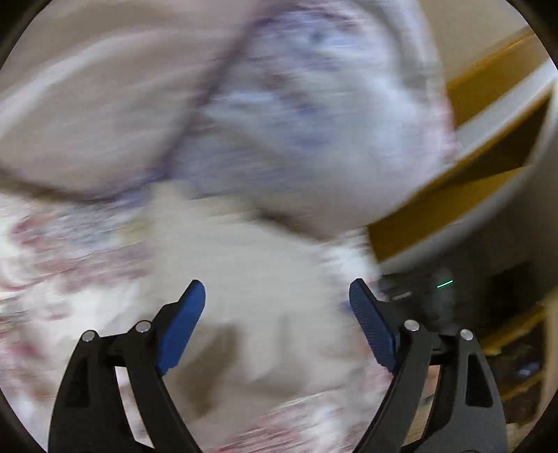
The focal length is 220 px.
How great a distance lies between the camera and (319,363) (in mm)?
243

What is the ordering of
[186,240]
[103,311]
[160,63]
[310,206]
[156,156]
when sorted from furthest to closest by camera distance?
[310,206], [186,240], [156,156], [103,311], [160,63]

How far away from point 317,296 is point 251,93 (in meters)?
0.286

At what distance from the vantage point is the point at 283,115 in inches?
7.20

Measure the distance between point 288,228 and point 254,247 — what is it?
0.312 feet

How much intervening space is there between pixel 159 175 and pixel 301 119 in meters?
0.154

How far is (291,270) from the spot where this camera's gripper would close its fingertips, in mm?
176

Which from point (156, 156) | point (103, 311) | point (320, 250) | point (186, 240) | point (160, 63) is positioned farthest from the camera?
point (320, 250)

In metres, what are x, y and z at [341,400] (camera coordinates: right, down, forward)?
(0.094, 0.249, 0.228)

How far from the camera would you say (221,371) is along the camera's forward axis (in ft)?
0.528

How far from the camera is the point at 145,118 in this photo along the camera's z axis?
127mm

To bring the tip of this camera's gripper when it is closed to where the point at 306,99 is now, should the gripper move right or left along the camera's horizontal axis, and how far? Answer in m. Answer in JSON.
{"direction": "right", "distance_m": 0.028}

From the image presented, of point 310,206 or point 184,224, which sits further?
point 310,206

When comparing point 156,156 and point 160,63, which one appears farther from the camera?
point 156,156

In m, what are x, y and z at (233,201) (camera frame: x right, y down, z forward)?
(-0.052, -0.034, 0.253)

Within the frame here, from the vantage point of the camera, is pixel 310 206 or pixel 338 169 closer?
pixel 338 169

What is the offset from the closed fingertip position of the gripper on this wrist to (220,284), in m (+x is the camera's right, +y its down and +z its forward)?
(-0.059, 0.022, 0.083)

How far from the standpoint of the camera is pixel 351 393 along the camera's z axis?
0.819ft

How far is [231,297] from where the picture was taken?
8.41 inches

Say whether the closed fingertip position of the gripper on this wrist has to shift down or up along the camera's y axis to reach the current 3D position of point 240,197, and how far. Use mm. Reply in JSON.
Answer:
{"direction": "up", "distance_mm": 73}

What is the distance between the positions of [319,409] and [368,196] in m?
0.306

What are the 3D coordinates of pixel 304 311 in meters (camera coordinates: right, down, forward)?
(0.038, 0.113, 0.279)

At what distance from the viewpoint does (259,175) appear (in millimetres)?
231

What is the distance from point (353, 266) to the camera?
0.470 m

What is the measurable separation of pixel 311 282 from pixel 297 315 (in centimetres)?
7.4

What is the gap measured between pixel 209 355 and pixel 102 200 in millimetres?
179

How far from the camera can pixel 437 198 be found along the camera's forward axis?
4.389 ft
